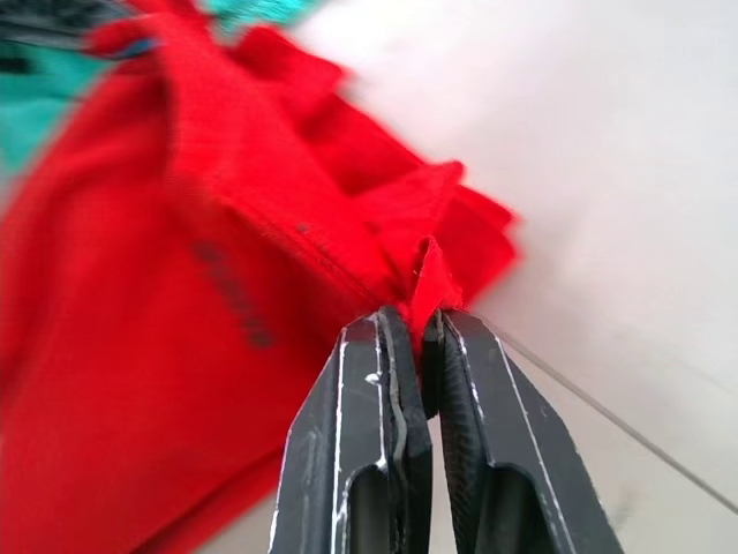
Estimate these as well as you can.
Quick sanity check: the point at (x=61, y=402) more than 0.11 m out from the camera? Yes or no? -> yes
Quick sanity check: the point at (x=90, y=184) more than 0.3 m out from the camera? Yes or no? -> no
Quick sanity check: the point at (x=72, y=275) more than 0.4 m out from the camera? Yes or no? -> no
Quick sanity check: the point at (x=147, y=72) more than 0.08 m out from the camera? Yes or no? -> yes
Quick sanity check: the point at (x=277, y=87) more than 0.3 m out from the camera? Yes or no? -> no
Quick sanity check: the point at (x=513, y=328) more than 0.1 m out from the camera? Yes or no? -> yes
